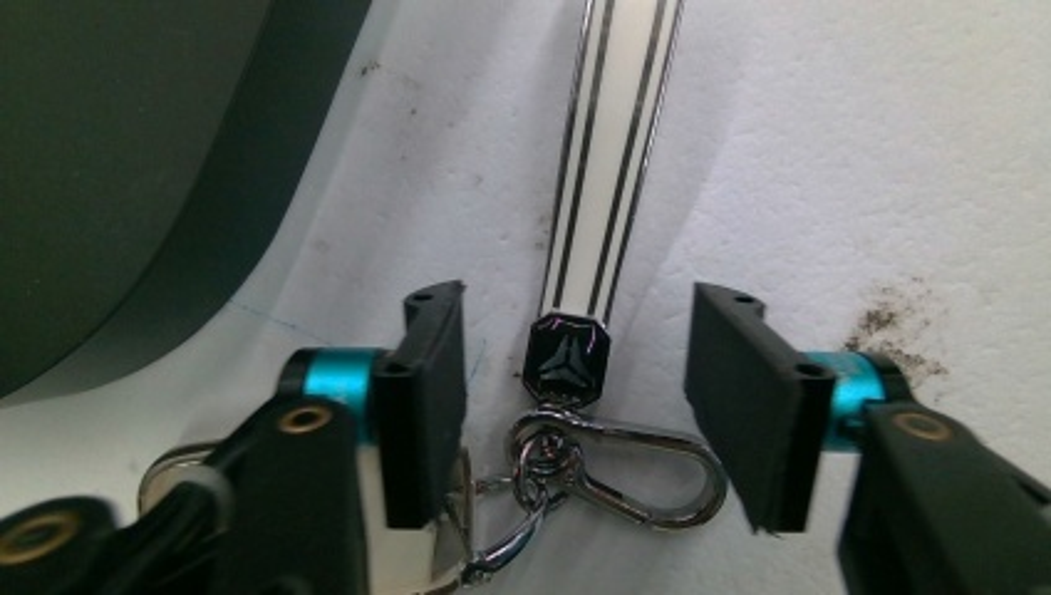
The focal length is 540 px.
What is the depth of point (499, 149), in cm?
11.6
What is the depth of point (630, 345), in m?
0.114
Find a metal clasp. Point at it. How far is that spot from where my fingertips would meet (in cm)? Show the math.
Where the fingertips would meet: at (574, 328), depth ≈ 11.2 cm
Metal clasp: at (546, 452), depth ≈ 10.7 cm
Forward = object depth − fingertip depth = 10.7 − 11.2 = -0.5 cm
Right of the fingertips ≈ -0.6 cm
Down from the fingertips ≈ 2.4 cm
Total distance = √(forward² + right² + down²) = √((-0.5)² + (-0.6)² + 2.4²) = 2.5 cm
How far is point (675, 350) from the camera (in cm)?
11.3
